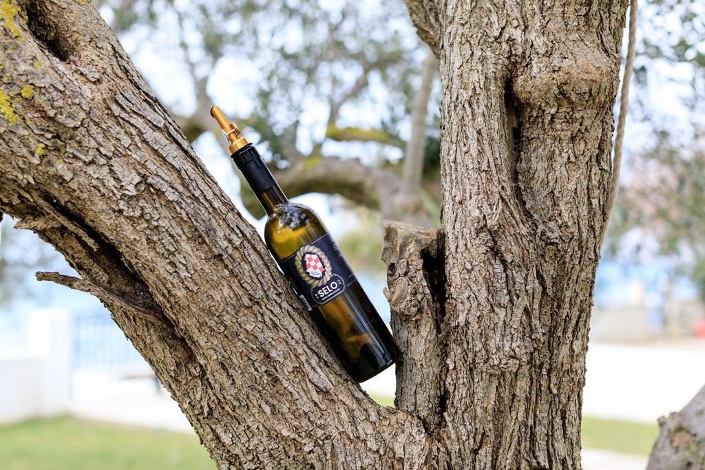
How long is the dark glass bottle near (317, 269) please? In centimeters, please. It measures roughly 31.3 cm.
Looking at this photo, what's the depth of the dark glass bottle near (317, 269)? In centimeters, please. 82.5 cm from the camera.
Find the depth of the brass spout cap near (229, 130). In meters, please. It's 0.831 m away.
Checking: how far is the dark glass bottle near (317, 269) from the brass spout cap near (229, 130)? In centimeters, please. Best guess: 16.4 cm.
